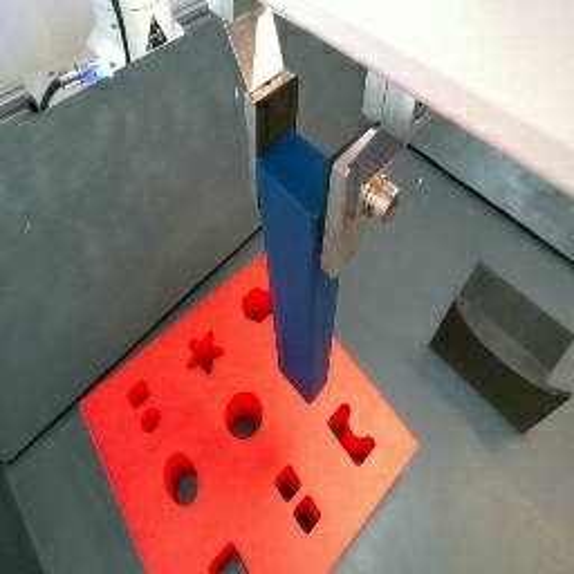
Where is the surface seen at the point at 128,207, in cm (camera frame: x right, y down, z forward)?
(-17.4, -7.1, 40.2)

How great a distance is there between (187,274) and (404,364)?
0.909ft

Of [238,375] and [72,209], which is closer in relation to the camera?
[238,375]

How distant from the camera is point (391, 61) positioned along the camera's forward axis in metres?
0.072

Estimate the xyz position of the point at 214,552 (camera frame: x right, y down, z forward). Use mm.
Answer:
(-53, 158, 279)

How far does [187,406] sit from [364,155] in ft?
0.886

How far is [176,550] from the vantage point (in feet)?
0.915

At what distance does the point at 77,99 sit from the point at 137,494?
30.4 cm

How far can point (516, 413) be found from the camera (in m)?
0.369

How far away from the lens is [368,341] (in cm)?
42.5

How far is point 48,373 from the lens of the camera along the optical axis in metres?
0.365

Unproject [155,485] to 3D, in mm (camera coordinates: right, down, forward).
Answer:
(-107, 126, 300)

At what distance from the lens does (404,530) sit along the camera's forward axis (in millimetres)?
333

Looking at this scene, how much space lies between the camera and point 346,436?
33.9 cm

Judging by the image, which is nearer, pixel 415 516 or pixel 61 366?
pixel 415 516

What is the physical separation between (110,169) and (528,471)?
0.507 metres

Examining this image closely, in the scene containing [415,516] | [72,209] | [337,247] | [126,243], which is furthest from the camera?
[126,243]

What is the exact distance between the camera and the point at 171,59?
0.417 meters

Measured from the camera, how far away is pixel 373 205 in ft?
0.391

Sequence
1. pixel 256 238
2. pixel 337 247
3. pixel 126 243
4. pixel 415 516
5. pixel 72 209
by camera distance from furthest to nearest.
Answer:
pixel 256 238 → pixel 126 243 → pixel 72 209 → pixel 415 516 → pixel 337 247

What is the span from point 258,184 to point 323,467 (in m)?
0.225

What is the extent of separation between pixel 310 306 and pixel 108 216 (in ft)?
1.012

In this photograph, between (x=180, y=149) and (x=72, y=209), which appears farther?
(x=180, y=149)
